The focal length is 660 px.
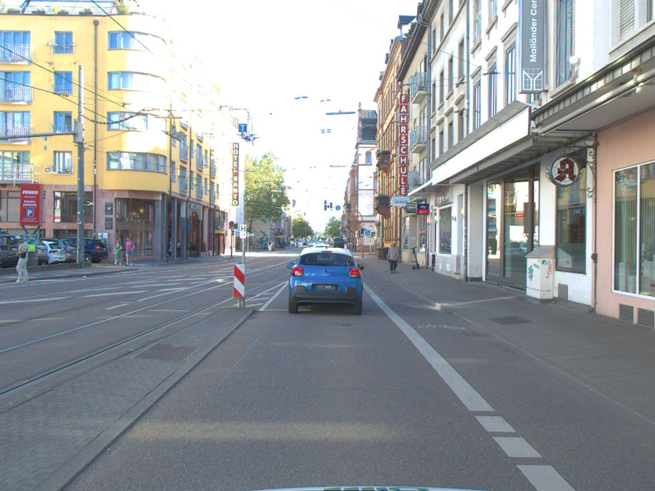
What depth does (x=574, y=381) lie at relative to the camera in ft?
25.1

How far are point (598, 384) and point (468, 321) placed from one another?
6420 mm

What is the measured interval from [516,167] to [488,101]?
430 cm

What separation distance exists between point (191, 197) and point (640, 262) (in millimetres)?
51876

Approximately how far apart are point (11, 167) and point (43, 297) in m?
32.5

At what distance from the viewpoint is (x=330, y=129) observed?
1021 inches

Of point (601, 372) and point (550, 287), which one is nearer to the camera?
point (601, 372)

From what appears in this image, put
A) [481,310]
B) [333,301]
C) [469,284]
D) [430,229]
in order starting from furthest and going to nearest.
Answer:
[430,229]
[469,284]
[481,310]
[333,301]

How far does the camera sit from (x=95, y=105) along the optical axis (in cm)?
4774

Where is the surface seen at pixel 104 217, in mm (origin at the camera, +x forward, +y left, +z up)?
(47820, 16004, 1902)

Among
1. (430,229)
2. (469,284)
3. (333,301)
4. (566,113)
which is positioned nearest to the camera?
(566,113)

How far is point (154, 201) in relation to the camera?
192ft

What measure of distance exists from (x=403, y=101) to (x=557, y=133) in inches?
1216

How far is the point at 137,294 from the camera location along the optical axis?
67.4 feet

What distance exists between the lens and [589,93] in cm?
1001

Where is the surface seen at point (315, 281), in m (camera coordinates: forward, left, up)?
(14.34, 0.27, -0.74)

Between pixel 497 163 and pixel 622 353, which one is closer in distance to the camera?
pixel 622 353

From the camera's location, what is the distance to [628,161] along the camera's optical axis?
39.4 feet

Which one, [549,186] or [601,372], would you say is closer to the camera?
[601,372]

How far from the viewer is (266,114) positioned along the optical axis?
37.2 m

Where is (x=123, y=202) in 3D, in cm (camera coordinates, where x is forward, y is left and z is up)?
(5826, 1788, 357)

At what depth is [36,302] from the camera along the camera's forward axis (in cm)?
1779

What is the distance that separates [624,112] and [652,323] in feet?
11.6
